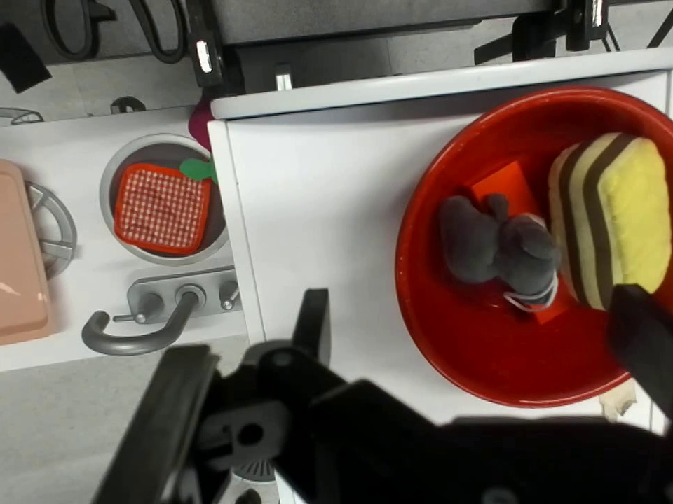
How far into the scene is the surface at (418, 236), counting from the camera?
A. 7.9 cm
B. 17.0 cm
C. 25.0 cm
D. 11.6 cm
C.
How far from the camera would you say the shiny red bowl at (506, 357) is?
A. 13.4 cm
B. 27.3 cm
B.
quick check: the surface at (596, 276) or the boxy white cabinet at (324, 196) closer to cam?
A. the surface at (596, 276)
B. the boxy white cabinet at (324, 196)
A.
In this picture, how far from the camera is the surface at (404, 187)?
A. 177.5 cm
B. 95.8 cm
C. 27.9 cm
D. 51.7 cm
C.
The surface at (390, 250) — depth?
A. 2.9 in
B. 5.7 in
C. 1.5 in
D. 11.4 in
D.
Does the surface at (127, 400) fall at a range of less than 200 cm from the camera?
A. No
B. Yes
B.
